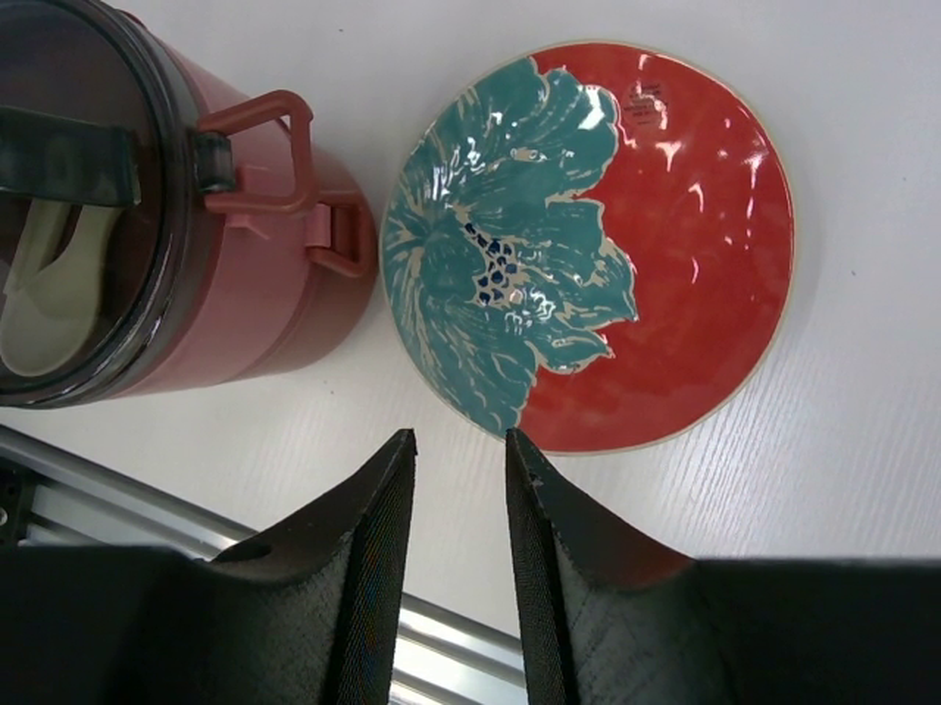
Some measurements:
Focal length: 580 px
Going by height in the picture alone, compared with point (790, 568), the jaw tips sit higher.
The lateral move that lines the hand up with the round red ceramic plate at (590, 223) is 2.7 inches to the right.
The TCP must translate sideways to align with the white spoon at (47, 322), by 5.7 inches to the left.
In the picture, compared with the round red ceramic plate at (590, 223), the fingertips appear lower.
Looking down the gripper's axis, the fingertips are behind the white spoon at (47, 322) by 2.3 inches.
